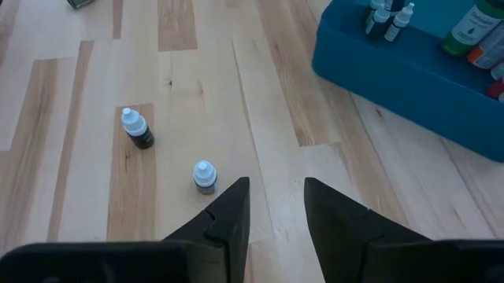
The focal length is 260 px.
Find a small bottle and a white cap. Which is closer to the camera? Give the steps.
Small bottle: pixel (402, 20), depth ≈ 31.3 cm
White cap: pixel (205, 173), depth ≈ 19.1 cm
Compare the depths: 19.1 < 31.3
Closer: white cap
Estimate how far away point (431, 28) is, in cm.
35.2
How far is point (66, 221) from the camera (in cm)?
20.5
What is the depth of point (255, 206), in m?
0.22
